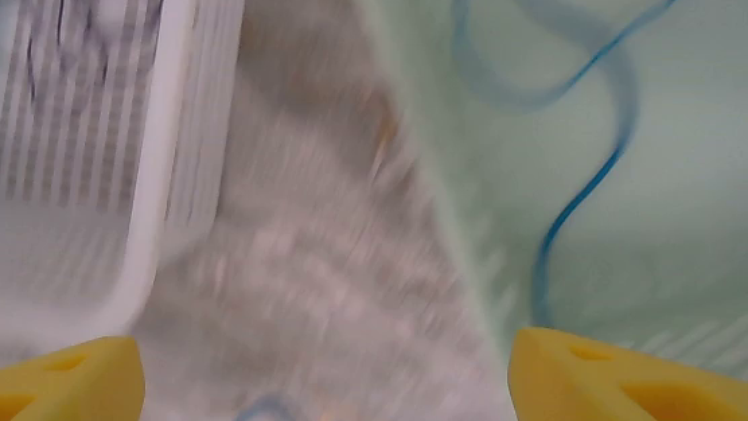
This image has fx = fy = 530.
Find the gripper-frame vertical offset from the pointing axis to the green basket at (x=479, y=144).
2.8cm down
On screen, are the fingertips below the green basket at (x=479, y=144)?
yes
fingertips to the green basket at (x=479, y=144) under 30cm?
yes
